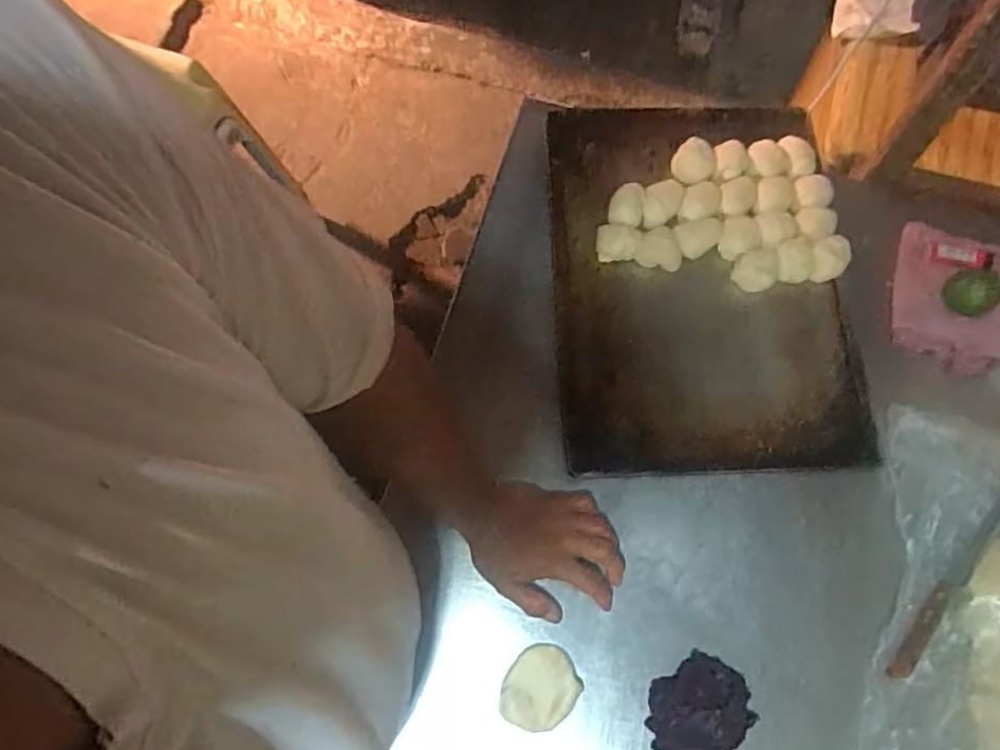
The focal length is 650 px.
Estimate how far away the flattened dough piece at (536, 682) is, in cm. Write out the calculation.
Edge pixels: (541, 642), (541, 732)
Actual size: about 8.3 cm
Apparent size = 732 - 642 = 90 px
Depth = focal length * actual size / apparent size = 650 * 8.3 / 90 = 59.9 cm
